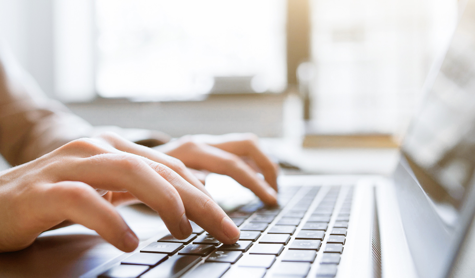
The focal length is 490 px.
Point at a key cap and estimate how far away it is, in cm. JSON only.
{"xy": [124, 271], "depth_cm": 19.8}
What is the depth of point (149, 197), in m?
0.232
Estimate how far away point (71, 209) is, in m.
0.215
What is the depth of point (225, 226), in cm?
23.5
